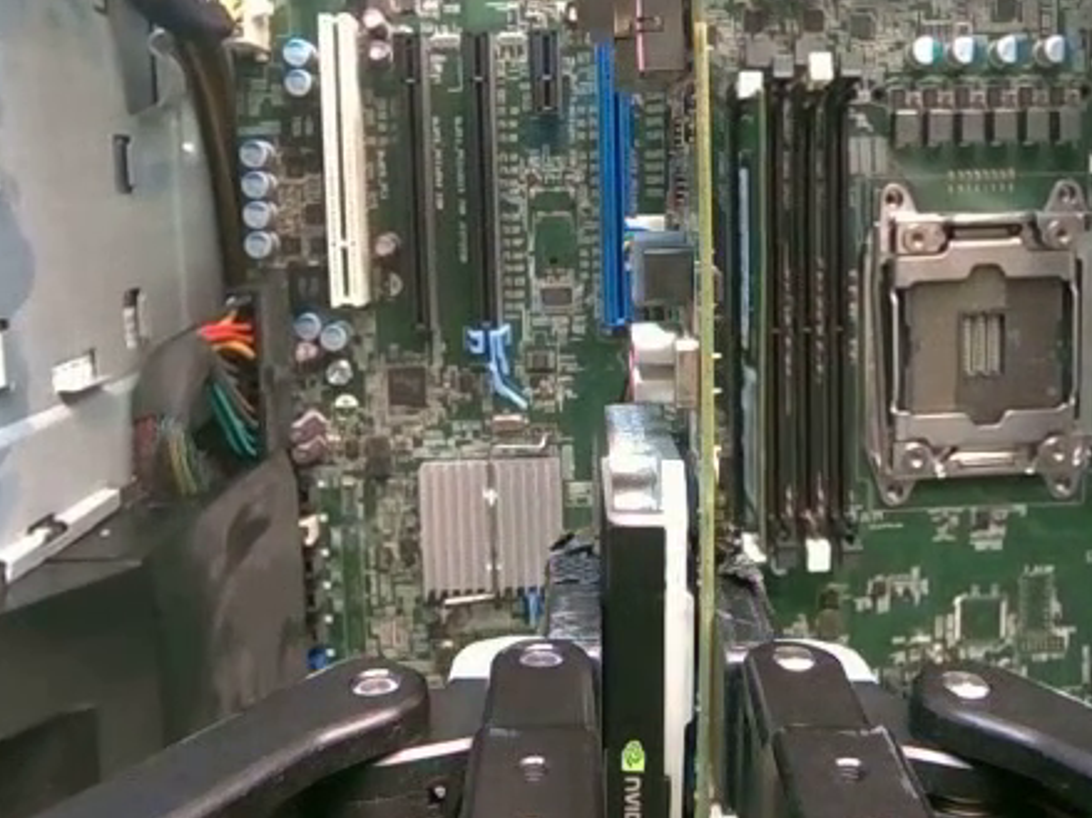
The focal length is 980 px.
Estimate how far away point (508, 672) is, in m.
0.11
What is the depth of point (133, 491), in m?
0.23
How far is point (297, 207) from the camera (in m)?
0.30
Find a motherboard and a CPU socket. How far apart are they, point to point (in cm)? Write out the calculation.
Motherboard: at (988, 85), depth ≈ 30.6 cm
CPU socket: at (978, 314), depth ≈ 31.0 cm
Gap in the image plane ≈ 7.2 cm
Depth gap = 31.0 - 30.6 = 0.4 cm
Distance = sqrt(gap in the image plane^2 + depth gap^2) = sqrt(7.2^2 + 0.4^2) = 7.2 cm
